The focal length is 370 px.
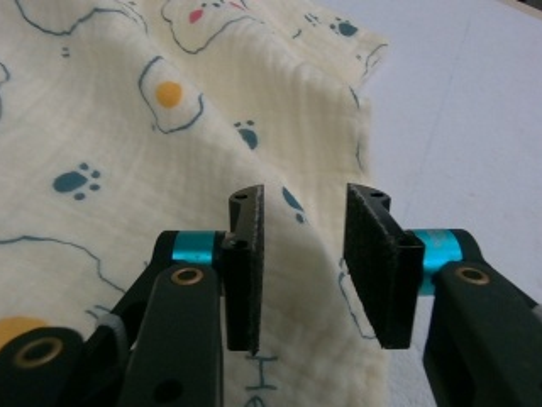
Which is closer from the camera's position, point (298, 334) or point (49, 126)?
point (298, 334)

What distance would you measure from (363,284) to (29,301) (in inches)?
3.75

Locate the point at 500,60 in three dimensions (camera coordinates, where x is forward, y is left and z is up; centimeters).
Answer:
(23.1, -14.4, 9.0)

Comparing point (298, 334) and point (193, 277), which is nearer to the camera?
point (193, 277)

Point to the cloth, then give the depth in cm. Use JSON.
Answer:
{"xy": [119, 128], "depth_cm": 12.2}

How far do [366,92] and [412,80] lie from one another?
3.4 centimetres

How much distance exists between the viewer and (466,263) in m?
0.068

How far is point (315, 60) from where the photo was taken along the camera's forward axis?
0.193 meters

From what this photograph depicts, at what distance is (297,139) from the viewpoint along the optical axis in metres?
0.127

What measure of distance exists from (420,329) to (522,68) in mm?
207

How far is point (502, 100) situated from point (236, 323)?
0.207 metres

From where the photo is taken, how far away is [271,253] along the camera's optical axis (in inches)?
3.92

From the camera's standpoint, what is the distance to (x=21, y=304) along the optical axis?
0.106 meters

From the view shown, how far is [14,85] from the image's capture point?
0.426 feet

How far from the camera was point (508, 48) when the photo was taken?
0.241m

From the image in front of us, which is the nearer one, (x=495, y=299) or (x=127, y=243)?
(x=495, y=299)

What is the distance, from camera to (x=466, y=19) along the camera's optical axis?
252 mm

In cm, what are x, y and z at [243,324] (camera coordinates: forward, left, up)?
(7.5, 0.6, -2.5)
